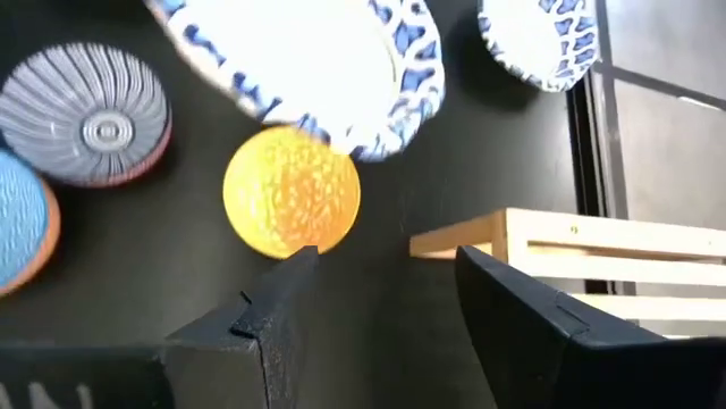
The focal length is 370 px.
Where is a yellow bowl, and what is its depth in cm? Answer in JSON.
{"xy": [290, 193], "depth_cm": 37.4}
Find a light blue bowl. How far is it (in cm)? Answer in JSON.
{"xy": [538, 32], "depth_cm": 53.0}
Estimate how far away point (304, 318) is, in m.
0.09
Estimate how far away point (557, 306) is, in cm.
6.8
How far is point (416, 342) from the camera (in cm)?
38.7
